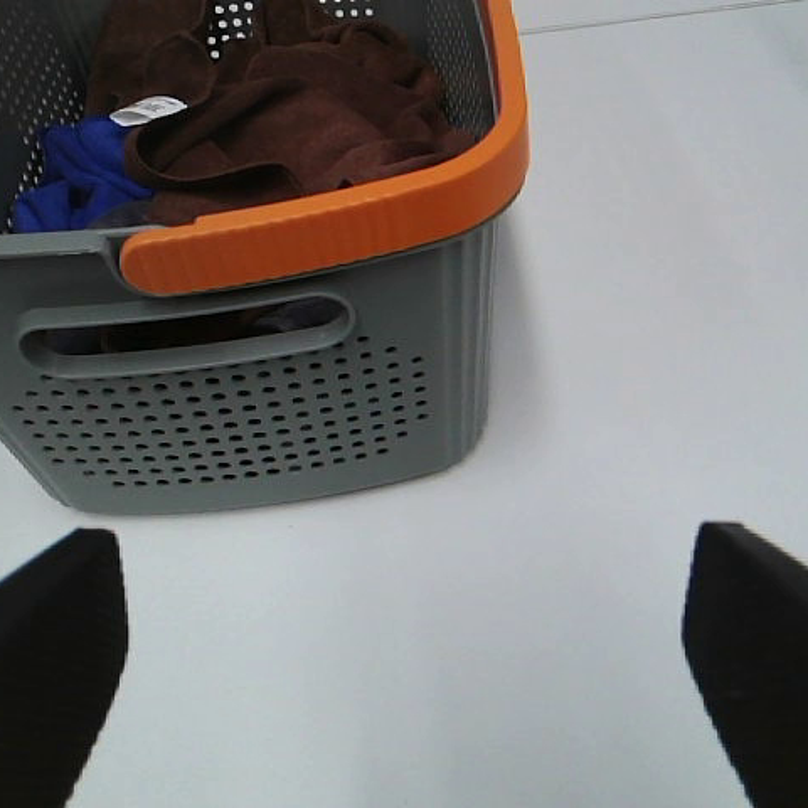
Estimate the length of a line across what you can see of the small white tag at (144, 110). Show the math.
Physical size ~ 3.6 cm
Edge pixels: (113, 120), (179, 100)
Size in the image = sqrt((179 - 113)**2 + (120 - 100)**2) = 69 px
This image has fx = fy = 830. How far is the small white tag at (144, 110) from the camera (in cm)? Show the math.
Distance from the camera = focal length * physical size / size in the image = 830 * 3.6 / 69 = 43.3 cm
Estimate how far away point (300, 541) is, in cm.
40.5
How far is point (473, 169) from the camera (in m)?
0.277
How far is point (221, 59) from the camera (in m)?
0.572
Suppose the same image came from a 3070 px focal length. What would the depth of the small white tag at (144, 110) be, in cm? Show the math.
Distance from the camera = focal length * physical size / size in the image = 3070 * 3.6 / 69 = 160.2 cm
